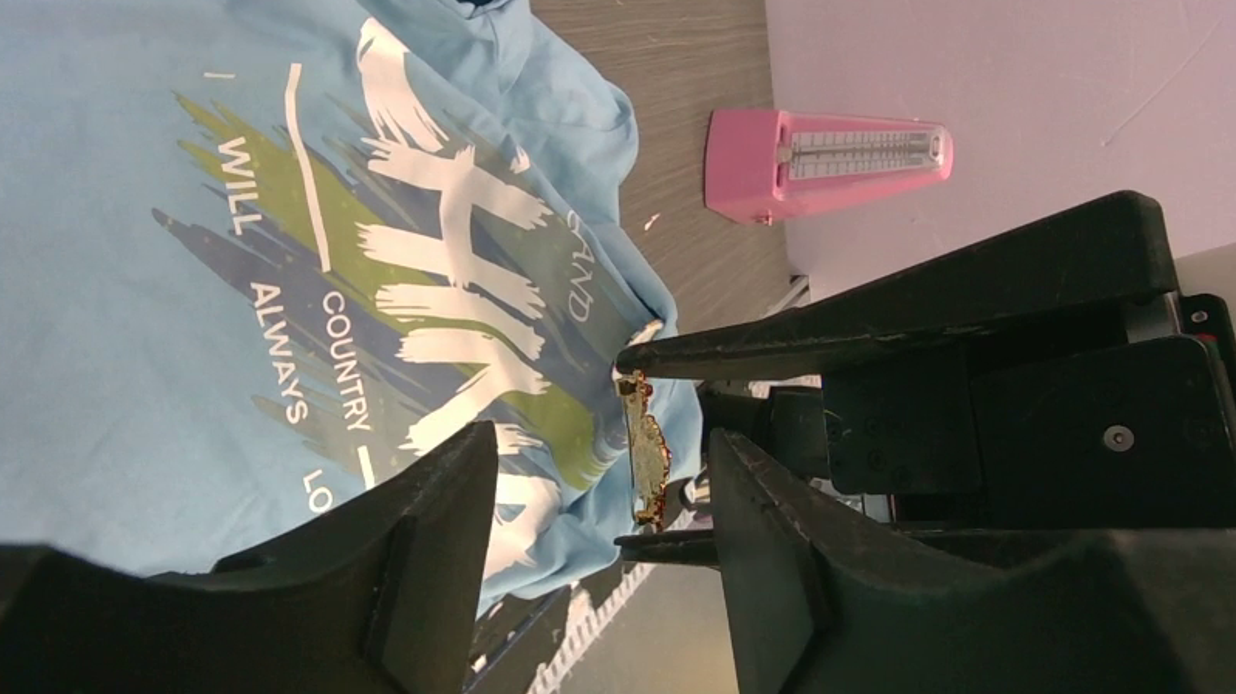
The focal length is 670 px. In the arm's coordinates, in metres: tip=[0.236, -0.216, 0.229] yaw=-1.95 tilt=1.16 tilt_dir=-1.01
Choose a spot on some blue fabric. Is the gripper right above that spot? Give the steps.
Blue fabric: at (252, 302)
Spot straight below the gripper: (186, 382)
Offset right in the image ≈ 0.027 m
Offset up in the image ≈ 0.035 m
Image right, in the arm's axes = (cos(yaw), sin(yaw)) = (cos(-1.95), sin(-1.95)) = (-0.370, -0.929)
Image up, in the arm's axes = (-sin(yaw), cos(yaw)) = (0.929, -0.370)
Move = offset right × image right + offset up × image up = 0.027 × (-0.370, -0.929) + 0.035 × (0.929, -0.370) = (0.023, -0.038) m
Target = tip + move = (0.236, -0.216) + (0.023, -0.038) = (0.259, -0.254) m
Length of the move = √(0.023² + (-0.038)²) = 0.044 m
Lined up (within 0.02 m)? 0.044 ≥ 0.02, so no
